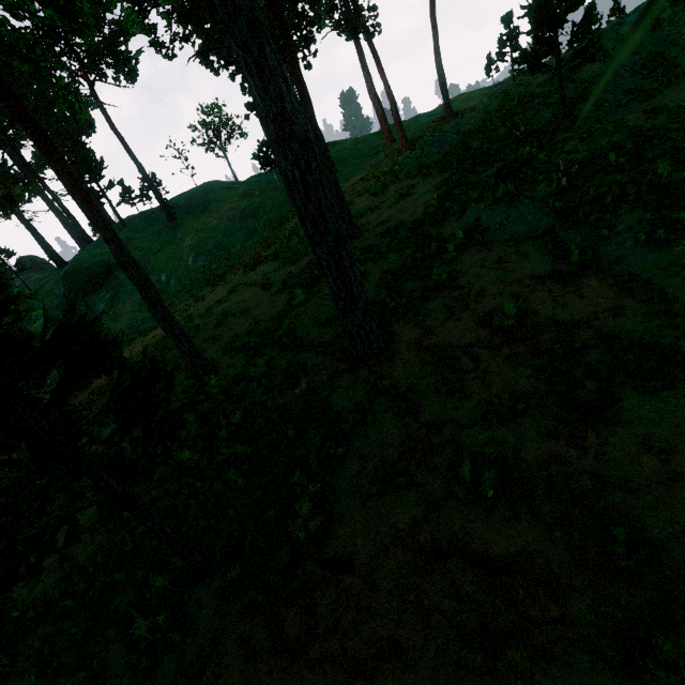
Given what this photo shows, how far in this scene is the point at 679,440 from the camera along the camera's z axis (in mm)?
3914

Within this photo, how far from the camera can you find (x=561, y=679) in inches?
121

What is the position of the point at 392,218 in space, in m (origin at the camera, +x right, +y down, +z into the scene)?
(2.74, -6.80, 18.84)

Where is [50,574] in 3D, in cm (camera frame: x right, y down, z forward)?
(-642, 510, 754)

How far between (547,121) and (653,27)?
25.8 feet

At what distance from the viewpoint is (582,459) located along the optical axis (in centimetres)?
441

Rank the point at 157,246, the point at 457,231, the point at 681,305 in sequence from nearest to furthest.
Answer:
1. the point at 681,305
2. the point at 457,231
3. the point at 157,246

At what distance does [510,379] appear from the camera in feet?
20.1

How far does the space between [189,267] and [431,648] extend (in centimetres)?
3891

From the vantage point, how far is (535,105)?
62.1 feet

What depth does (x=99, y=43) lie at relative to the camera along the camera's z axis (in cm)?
4100

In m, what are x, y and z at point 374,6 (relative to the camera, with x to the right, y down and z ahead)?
(2.36, -25.12, 25.64)

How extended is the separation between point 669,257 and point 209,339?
1602 cm

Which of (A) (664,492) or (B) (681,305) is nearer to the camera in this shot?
(A) (664,492)

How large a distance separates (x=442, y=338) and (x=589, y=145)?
29.1 feet

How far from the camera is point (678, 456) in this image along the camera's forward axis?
12.5 ft

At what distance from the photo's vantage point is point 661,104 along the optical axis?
13336 millimetres

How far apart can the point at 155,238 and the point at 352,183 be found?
27.3 meters

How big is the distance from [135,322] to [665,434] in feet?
124

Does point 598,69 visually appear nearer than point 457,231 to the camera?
No

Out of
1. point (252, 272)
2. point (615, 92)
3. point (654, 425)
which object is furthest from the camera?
point (252, 272)

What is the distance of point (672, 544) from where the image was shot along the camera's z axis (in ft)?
10.8

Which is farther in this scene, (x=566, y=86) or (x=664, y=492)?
(x=566, y=86)
